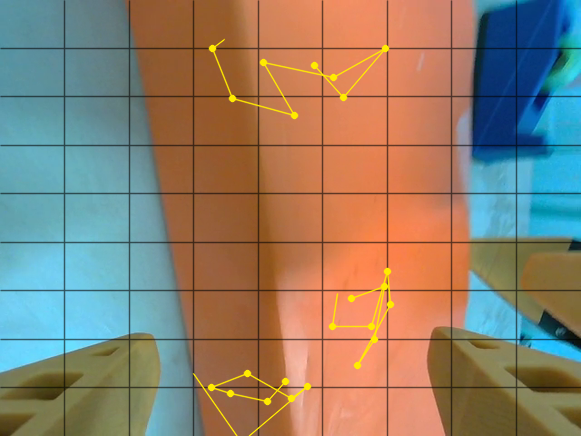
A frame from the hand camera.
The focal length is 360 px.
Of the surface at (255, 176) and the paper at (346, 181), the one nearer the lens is the surface at (255, 176).
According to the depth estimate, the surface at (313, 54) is 0.10 metres from the camera.
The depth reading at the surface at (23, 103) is 0.11 metres.
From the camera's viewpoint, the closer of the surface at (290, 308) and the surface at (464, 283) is the surface at (290, 308).
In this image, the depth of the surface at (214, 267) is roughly 0.12 metres.
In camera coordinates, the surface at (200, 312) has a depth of 0.13 metres.
